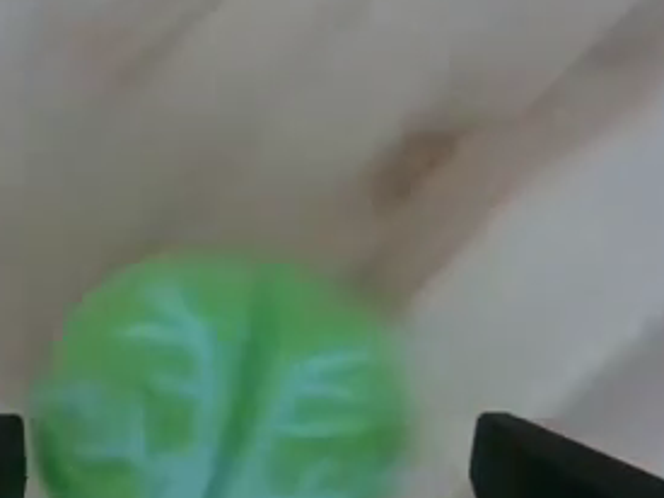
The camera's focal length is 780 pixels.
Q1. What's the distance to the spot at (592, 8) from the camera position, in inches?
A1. About 5.4 in.

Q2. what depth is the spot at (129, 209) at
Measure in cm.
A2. About 12.4 cm.

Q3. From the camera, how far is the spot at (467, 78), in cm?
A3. Around 13.4 cm.

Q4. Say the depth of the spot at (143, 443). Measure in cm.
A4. Its depth is about 9.4 cm.

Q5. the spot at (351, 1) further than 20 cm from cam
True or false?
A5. false

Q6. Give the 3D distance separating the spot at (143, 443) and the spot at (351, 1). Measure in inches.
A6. My estimate is 2.9 in.

